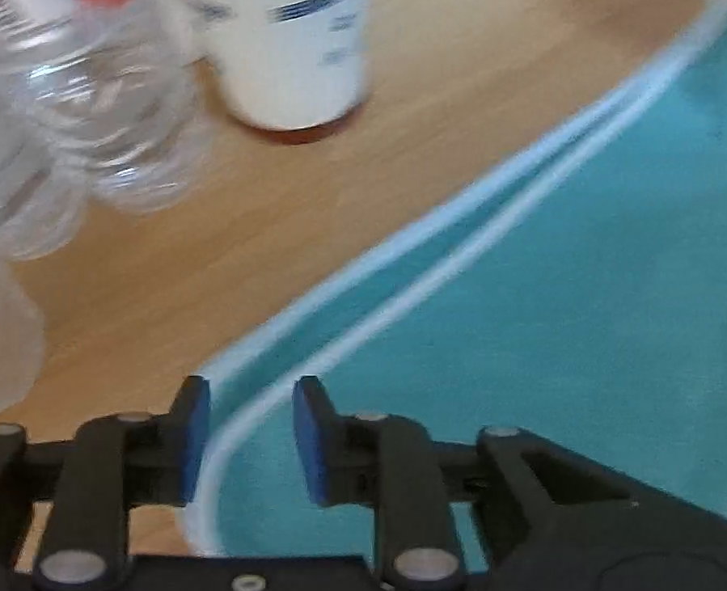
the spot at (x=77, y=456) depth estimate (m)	0.080
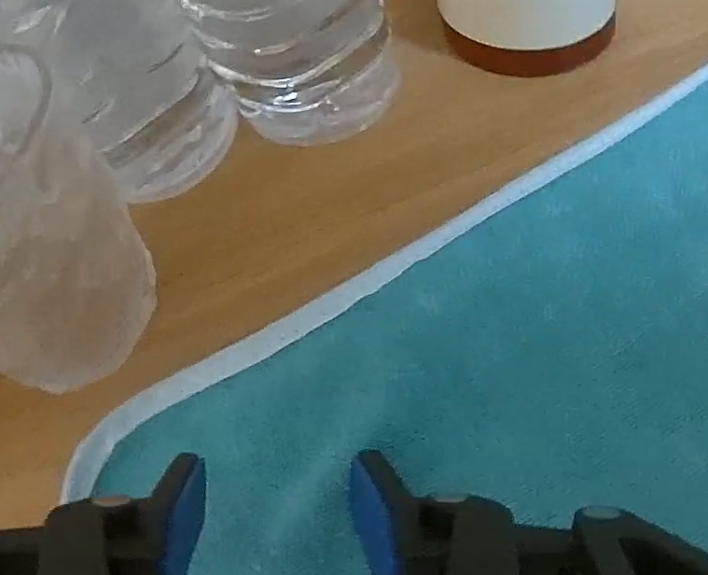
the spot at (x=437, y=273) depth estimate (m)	0.182
